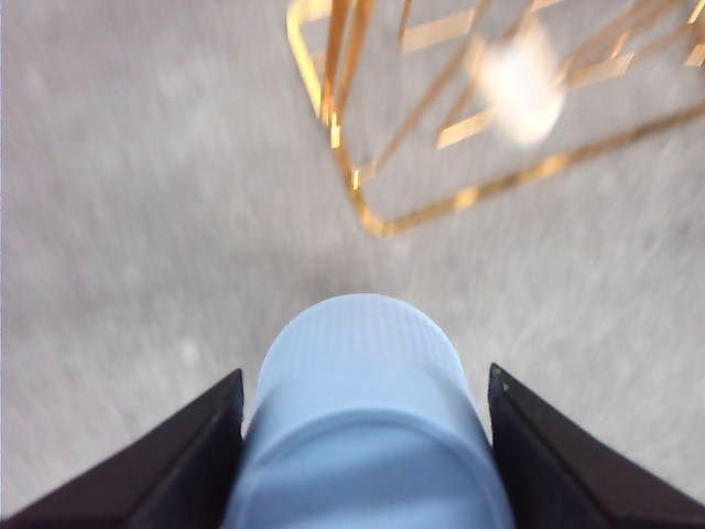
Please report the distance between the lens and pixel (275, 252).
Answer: Around 27.5 centimetres
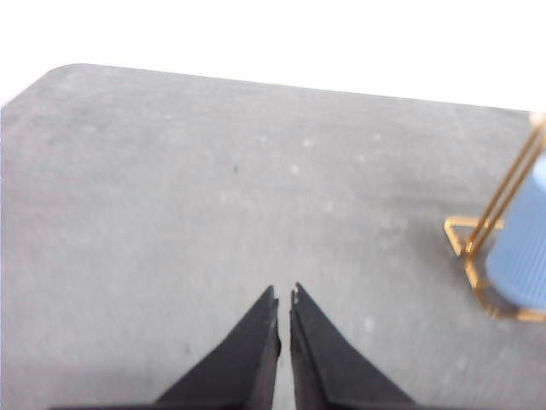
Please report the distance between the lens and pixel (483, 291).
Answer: Around 37.8 centimetres
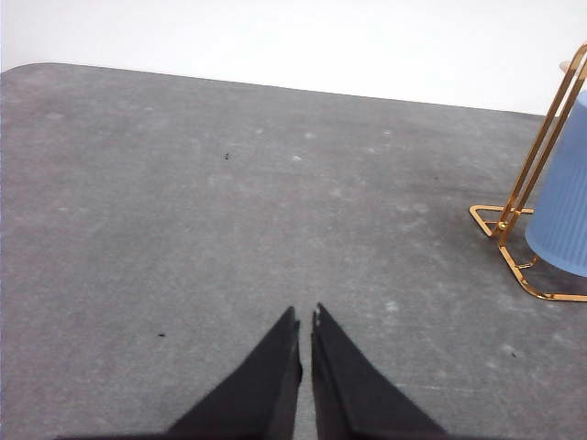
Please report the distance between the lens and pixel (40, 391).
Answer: Around 21.1 centimetres
